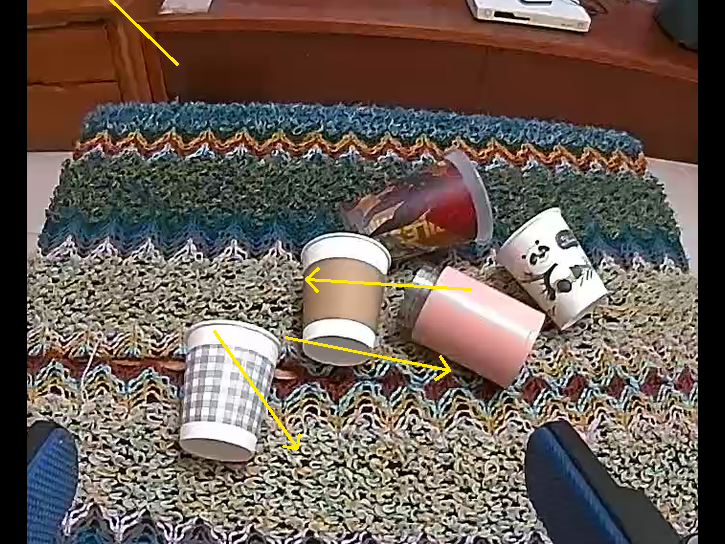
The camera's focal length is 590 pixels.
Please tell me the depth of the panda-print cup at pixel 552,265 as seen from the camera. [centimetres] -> Looking through the camera, the panda-print cup at pixel 552,265 is about 46.6cm away.
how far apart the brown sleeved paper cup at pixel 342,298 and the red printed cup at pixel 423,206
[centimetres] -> distance from the brown sleeved paper cup at pixel 342,298 to the red printed cup at pixel 423,206 is roughly 11.4cm
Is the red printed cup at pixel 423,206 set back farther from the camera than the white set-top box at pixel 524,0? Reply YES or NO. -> NO
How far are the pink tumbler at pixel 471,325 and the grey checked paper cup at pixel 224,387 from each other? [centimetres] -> The grey checked paper cup at pixel 224,387 lies at a distance from the pink tumbler at pixel 471,325 of about 18.3cm.
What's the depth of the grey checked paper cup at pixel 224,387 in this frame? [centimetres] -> The camera is separated from the grey checked paper cup at pixel 224,387 by 37.9cm.
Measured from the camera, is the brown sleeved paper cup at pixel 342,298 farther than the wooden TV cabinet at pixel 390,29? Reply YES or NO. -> NO
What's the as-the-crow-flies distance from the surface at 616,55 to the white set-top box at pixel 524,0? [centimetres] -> The white set-top box at pixel 524,0 lies at a distance from the surface at 616,55 of about 28.1cm.
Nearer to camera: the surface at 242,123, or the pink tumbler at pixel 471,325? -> Between the surface at 242,123 and the pink tumbler at pixel 471,325, the one that comes first in depth is the pink tumbler at pixel 471,325.
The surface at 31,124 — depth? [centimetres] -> The surface at 31,124 lies at roughly 137.7cm from the camera.
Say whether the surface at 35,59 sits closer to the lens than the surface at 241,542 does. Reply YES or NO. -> NO
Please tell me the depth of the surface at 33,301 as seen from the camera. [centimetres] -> The range from the camera to the surface at 33,301 is 46.7cm.
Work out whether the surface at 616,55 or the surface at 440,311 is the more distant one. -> Between the surface at 616,55 and the surface at 440,311, the one lying at greater depth is the surface at 616,55.
